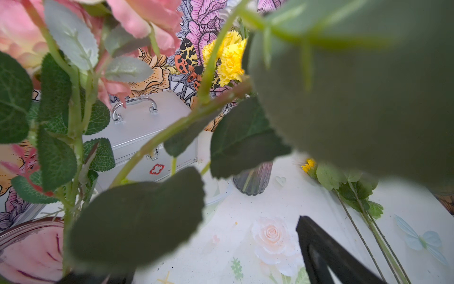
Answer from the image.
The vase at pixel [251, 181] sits 40.9 centimetres from the camera.
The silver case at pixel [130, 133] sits 34.1 centimetres from the camera.
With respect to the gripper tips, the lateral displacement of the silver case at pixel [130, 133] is 19.6 centimetres left.
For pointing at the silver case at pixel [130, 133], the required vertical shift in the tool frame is down.
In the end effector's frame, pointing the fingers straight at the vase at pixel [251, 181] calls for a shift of 7.5 centimetres right and 19.2 centimetres down.
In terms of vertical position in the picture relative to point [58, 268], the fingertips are further up.
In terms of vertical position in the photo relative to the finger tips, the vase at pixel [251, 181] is further up.
